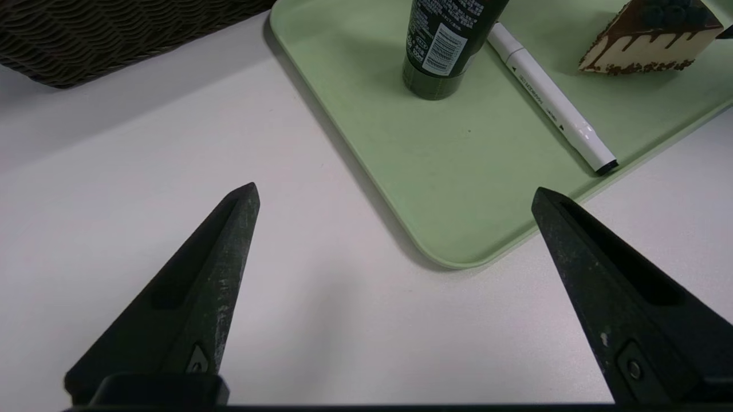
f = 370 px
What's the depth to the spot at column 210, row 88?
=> 28.6 cm
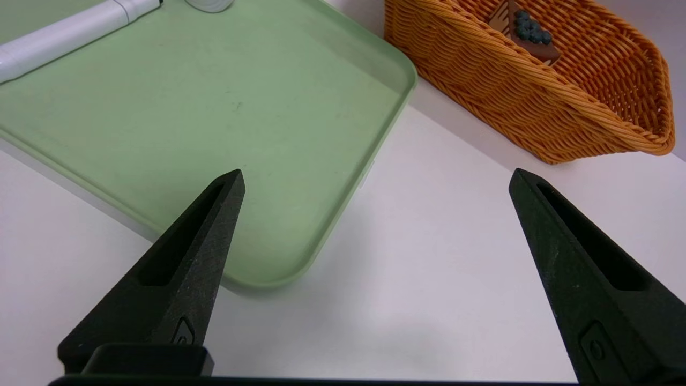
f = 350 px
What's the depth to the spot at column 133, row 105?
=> 23.5 cm
